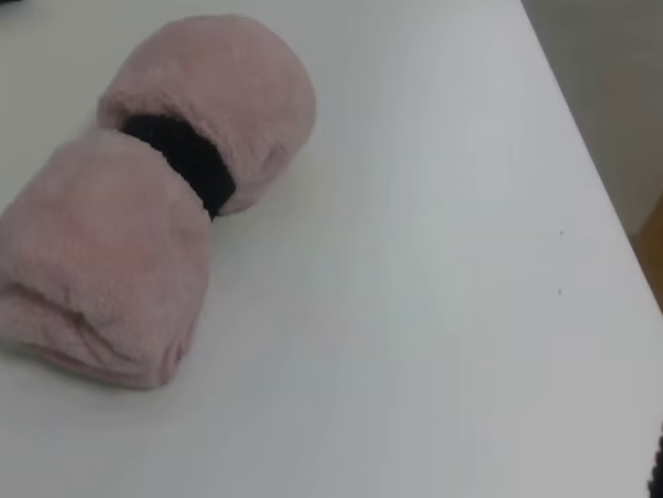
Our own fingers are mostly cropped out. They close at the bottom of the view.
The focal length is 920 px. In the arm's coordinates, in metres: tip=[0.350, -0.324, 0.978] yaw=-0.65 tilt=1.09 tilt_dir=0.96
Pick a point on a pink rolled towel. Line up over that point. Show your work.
Pink rolled towel: at (149, 199)
Where the gripper would land: below the image
Gap right in the image ~ -0.059 m
Gap up in the image ~ 0.196 m
Image right, in the arm's axes = (cos(yaw), sin(yaw)) = (cos(-0.65), sin(-0.65)) = (0.796, -0.605)
Image up, in the arm's axes = (-sin(yaw), cos(yaw)) = (0.605, 0.796)
Move = gap right * image right + gap up * image up = -0.059 * (0.796, -0.605) + 0.196 * (0.605, 0.796) = (0.072, 0.192) m
New position = tip + move = (0.350, -0.324) + (0.072, 0.192) = (0.422, -0.132) m
Distance to move = sqrt(0.072**2 + 0.192**2) = 0.205 m
Lined up to begin with (within 0.02 m)? 0.205 >= 0.02, so no
